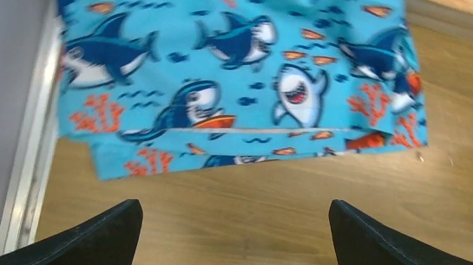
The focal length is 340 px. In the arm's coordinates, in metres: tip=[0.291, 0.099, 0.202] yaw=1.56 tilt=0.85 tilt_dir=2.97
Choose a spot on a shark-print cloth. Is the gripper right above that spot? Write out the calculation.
Shark-print cloth: at (206, 60)
Where the gripper would land: (209, 176)
Error right in the image ≈ -0.002 m
Error up in the image ≈ 0.111 m
Image right, in the arm's axes = (cos(yaw), sin(yaw)) = (cos(1.56), sin(1.56)) = (0.011, 1.000)
Image up, in the arm's axes = (-sin(yaw), cos(yaw)) = (-1.000, 0.011)
Move = error right * image right + error up * image up = -0.002 * (0.011, 1.000) + 0.111 * (-1.000, 0.011) = (-0.111, -0.001) m
Goal = tip + move = (0.291, 0.099) + (-0.111, -0.001) = (0.180, 0.098) m
Length of the move = sqrt((-0.111)^2 + (-0.001)^2) = 0.111 m
Lined up (within 0.02 m)? 0.111 >= 0.02, so no
